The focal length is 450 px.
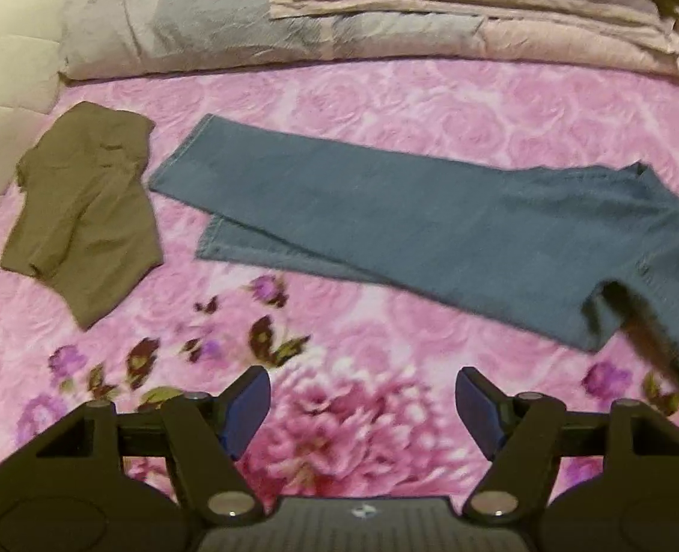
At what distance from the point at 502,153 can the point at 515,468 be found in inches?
22.67

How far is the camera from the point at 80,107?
2.214 ft

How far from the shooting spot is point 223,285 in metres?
0.506

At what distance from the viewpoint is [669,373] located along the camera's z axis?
388 mm

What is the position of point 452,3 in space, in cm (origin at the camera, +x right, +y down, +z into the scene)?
(18.2, -45.1, 63.0)

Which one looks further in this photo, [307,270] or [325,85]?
[325,85]

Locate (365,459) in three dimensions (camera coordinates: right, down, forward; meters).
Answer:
(0.023, 0.170, 0.393)

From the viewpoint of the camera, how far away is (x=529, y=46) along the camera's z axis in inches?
25.40

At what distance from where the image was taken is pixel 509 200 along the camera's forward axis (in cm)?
50.9

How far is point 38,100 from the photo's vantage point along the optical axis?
695mm

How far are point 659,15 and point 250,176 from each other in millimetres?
843

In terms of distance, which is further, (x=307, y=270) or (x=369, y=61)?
(x=369, y=61)

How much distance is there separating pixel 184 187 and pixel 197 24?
318mm

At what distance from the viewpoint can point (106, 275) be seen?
0.517 metres

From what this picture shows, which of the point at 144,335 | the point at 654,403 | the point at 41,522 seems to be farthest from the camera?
the point at 144,335

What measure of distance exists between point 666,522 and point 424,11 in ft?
2.508

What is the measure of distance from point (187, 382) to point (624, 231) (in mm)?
541

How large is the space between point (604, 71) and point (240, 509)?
0.873 meters

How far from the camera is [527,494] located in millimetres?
62

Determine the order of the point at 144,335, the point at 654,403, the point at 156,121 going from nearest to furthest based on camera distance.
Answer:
the point at 654,403
the point at 144,335
the point at 156,121

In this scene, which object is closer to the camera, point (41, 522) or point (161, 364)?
point (41, 522)

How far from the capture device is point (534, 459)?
0.235ft

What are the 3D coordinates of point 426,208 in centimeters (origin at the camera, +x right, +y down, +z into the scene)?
(10.3, -8.0, 52.4)
